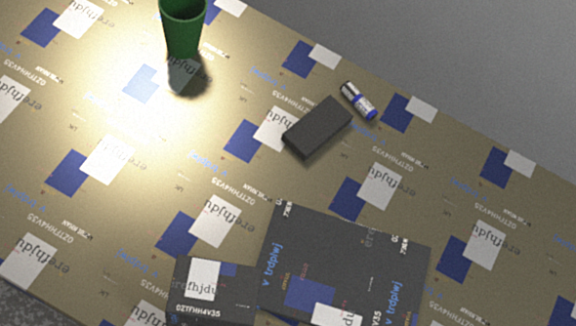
Of the book near (342, 276) and the box near (212, 305), the one in front from the camera's view is the box.
In this image, the depth of the battery near (358, 101) is roughly 109.0 centimetres.
In this photo, of the point at (180, 289) and the point at (176, 32), the one closer to the camera is the point at (180, 289).
As the crow flies, the battery near (358, 101) to the box near (212, 305) is 45.0 centimetres.
Given the point at (266, 322) and the point at (386, 149), the farther one from the lens is the point at (386, 149).
